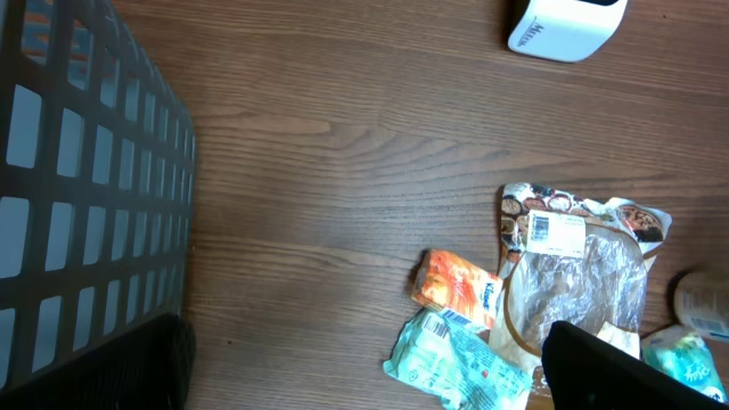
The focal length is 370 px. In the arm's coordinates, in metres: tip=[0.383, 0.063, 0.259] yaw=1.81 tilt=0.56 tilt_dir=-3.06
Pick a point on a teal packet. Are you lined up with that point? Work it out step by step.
Teal packet: pixel (444, 362)
Going straight down, the gripper lands at: (337, 266)
Gap right in the picture ≈ 0.098 m
Gap up in the picture ≈ -0.086 m
Picture right, in the arm's axes = (cos(yaw), sin(yaw)) = (cos(1.81), sin(1.81)) = (-0.237, 0.972)
Picture up, in the arm's axes = (-sin(yaw), cos(yaw)) = (-0.972, -0.237)
Move = gap right × picture right + gap up × picture up = 0.098 × (-0.237, 0.972) + (-0.086) × (-0.972, -0.237) = (0.060, 0.116) m
New position = tip + move = (0.383, 0.063) + (0.060, 0.116) = (0.443, 0.179) m
Length of the move = √(0.060² + 0.116²) = 0.131 m
Lined up (within 0.02 m)? 0.131 ≥ 0.02, so no
